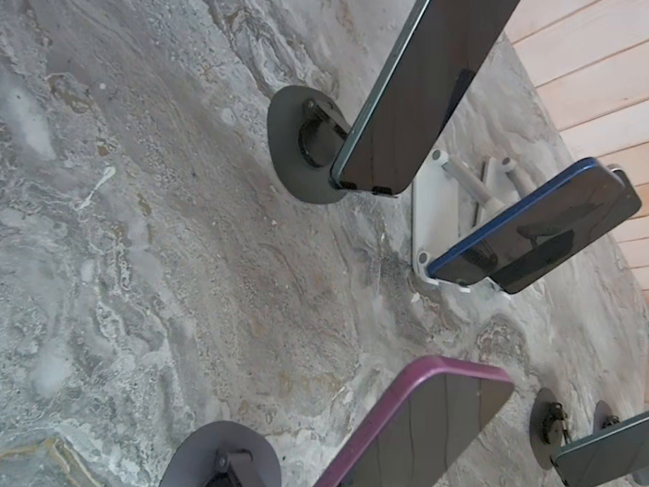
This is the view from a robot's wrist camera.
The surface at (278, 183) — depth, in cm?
about 33cm
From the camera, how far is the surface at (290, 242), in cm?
about 33cm
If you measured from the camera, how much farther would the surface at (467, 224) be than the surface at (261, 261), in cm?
about 17cm
